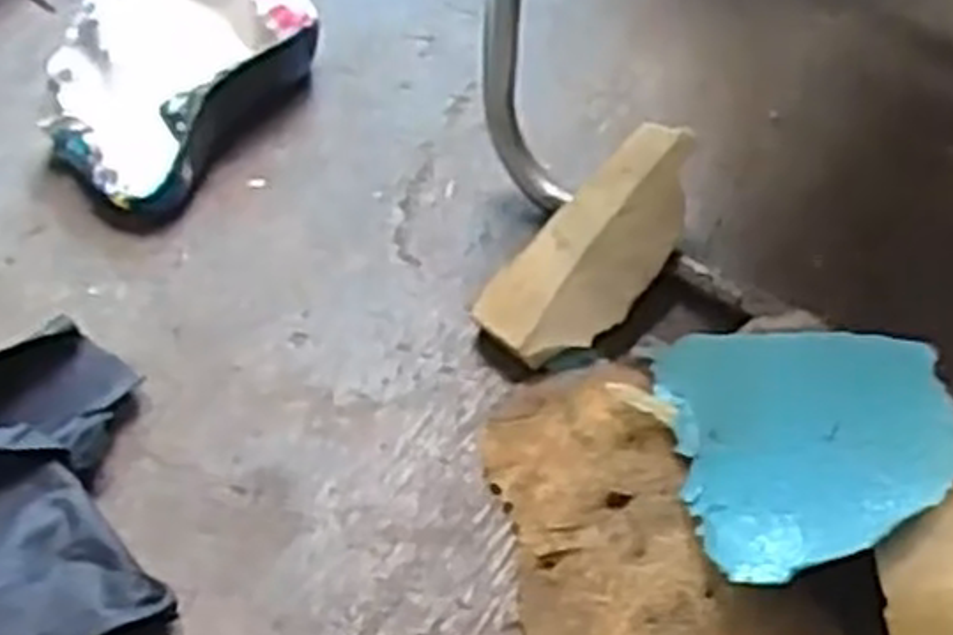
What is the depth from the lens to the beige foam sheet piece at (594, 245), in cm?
77.3
